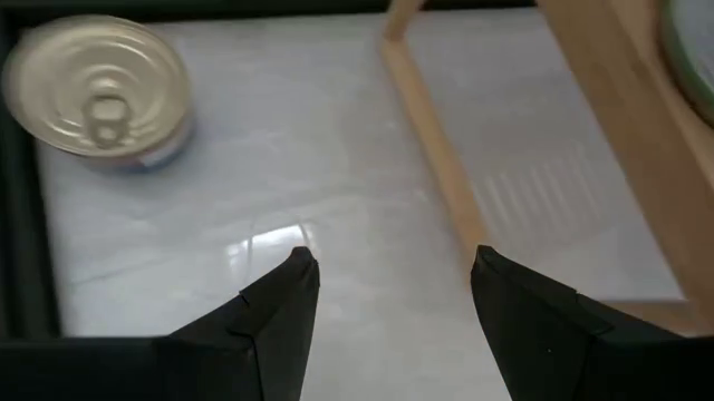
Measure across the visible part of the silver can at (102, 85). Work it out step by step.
Actual size ≈ 8.5 cm
Opposite edges: (74, 154), (130, 21)
Apparent size = √((130 - 74)² + (154 - 21)²) = 144 px
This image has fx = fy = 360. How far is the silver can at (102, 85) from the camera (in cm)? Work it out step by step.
Distance = focal length · actual size / apparent size = 360 · 8.5 / 144 = 21.2 cm
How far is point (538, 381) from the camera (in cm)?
7.2
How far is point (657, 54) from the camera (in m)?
0.14
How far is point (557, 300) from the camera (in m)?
0.07
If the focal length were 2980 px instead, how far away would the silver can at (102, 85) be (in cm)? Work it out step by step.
Distance = focal length · actual size / apparent size = 2980 · 8.5 / 144 = 175.9 cm
